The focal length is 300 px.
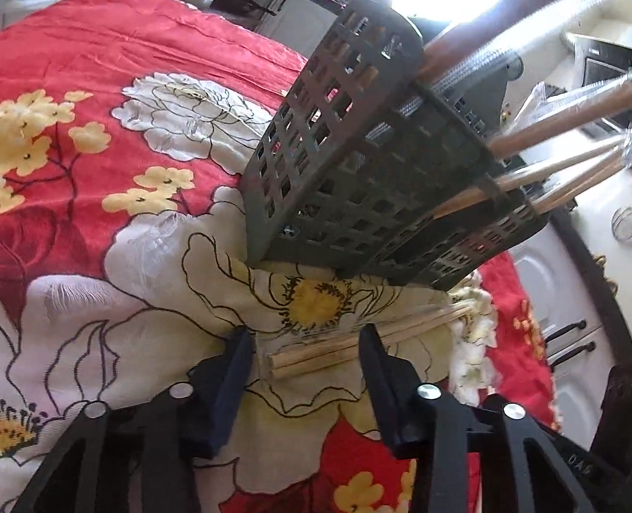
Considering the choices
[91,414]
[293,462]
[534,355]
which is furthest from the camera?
[534,355]

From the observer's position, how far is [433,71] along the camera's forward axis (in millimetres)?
70

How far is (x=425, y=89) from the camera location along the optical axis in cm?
7.6

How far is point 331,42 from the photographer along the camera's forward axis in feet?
0.35

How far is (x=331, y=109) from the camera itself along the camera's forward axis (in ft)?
0.33

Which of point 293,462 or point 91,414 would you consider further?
point 293,462

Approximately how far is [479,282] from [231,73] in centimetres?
31.9

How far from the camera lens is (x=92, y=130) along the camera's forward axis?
11.2 centimetres

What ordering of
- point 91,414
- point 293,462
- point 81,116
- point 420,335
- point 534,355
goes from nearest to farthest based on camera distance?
point 91,414 → point 293,462 → point 81,116 → point 420,335 → point 534,355

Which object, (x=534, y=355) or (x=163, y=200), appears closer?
(x=163, y=200)

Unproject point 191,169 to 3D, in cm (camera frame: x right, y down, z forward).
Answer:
(-6.4, -4.6, 14.3)

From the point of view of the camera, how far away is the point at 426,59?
0.07 metres

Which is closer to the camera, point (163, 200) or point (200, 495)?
point (200, 495)

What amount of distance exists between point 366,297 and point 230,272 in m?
0.07

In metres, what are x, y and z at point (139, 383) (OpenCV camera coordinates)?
(-0.056, 0.040, 0.076)

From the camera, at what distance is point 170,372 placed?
0.278 feet

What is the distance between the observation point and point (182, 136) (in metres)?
0.15

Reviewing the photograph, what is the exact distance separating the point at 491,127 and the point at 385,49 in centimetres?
15.3

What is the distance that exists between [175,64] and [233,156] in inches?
4.91

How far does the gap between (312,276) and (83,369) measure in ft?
0.35

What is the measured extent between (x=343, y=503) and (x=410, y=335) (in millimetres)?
102

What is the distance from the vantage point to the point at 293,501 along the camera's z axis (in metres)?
0.08

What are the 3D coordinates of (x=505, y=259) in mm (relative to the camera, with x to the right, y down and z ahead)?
(307, 3, 412)
